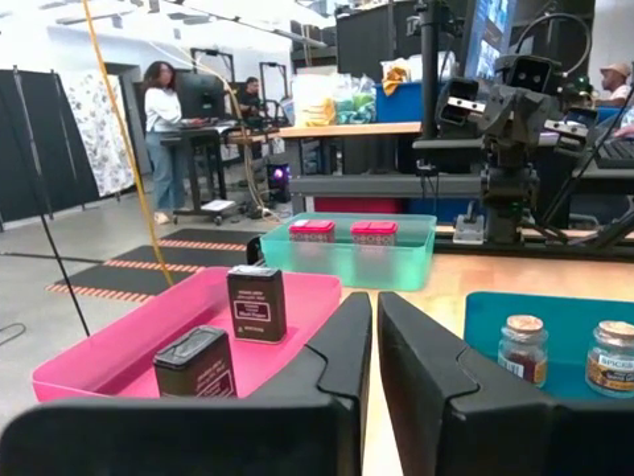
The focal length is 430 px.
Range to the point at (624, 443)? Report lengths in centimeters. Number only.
3

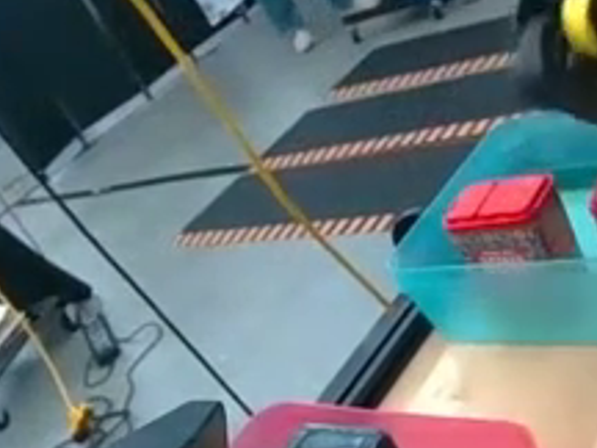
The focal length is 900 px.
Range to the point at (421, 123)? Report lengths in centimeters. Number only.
341

